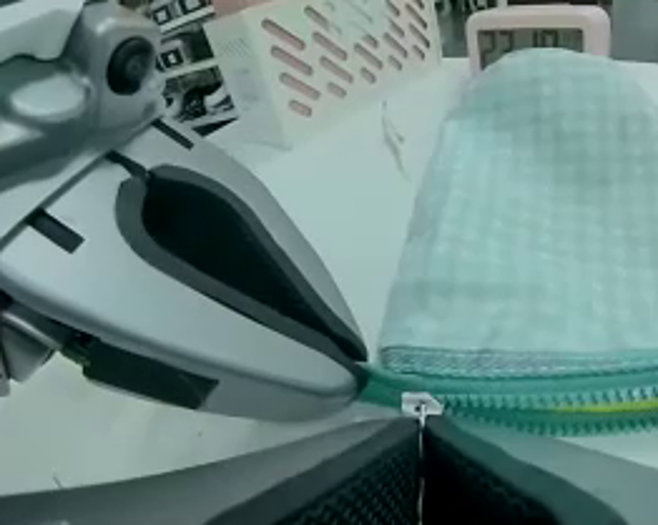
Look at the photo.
How far does the camera sit from the point at (179, 94), in cm?
The point at (179, 94) sits about 328.7 centimeters away.
What's the camera depth reading for the point at (541, 114), in cm?
Around 15.1 centimeters.
What's the range from the camera to the zip @ (634, 400), in cm?
It's roughly 8.0 centimeters from the lens.
Locate the pouch with one point.
(571, 224)
